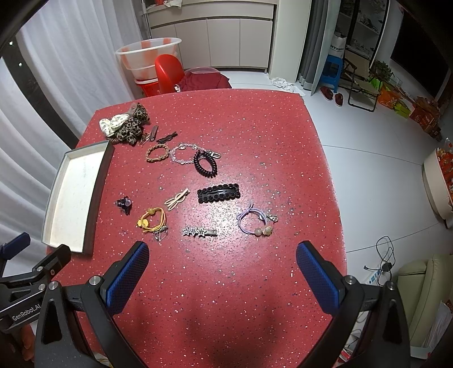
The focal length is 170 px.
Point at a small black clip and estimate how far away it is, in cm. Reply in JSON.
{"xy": [173, 134], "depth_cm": 40.0}
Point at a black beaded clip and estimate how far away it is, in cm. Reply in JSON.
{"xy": [224, 192], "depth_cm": 33.1}
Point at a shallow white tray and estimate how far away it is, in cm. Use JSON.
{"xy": [74, 199], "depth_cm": 34.2}
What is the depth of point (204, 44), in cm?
117.6
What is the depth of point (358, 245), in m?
0.794
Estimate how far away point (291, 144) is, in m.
0.380
